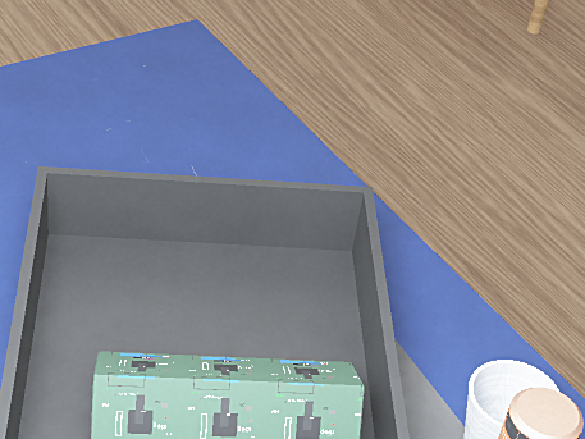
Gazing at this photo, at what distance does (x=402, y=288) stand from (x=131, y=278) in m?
0.25

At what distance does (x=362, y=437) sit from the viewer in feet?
3.29

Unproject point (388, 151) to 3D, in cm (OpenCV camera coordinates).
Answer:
(17.9, -12.7, 231.8)

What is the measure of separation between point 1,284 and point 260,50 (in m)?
1.50

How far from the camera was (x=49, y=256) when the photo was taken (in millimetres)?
1121

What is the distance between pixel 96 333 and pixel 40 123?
12.13 inches

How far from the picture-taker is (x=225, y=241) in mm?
1160

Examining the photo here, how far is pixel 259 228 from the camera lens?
3.777ft

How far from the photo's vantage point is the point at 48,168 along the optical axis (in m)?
1.10

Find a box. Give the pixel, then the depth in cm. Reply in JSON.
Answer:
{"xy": [225, 412], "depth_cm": 91.4}

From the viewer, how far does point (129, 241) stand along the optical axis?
114.9 centimetres

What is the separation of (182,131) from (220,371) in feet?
1.39

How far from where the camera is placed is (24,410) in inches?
38.76

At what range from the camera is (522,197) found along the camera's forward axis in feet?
7.41

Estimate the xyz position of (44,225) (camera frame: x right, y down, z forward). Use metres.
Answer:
(-0.218, 0.006, 1.095)
